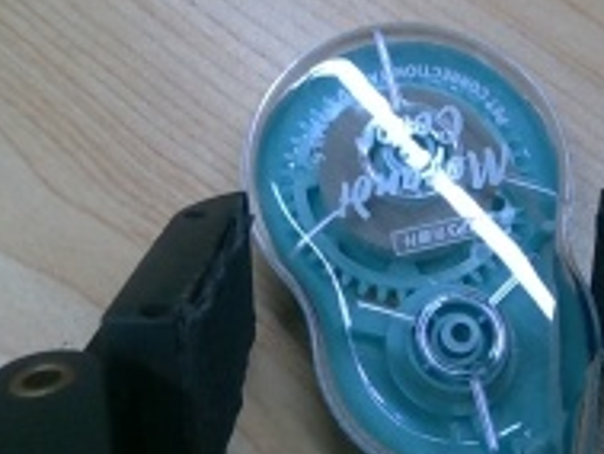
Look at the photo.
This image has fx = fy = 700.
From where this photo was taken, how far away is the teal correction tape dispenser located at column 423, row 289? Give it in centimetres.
10.1 centimeters
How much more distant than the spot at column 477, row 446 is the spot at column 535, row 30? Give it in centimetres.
3.5 centimeters
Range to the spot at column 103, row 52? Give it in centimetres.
13.4 centimeters
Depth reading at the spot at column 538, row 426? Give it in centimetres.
9.3 centimeters
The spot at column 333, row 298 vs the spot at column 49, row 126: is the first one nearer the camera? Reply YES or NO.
YES
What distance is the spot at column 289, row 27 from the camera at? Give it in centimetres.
13.3 centimeters
